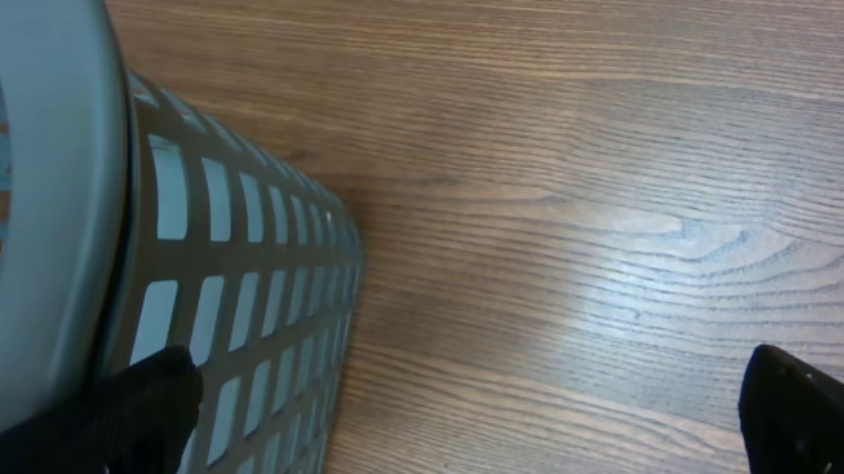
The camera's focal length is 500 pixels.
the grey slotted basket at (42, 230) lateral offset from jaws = 58 millimetres left
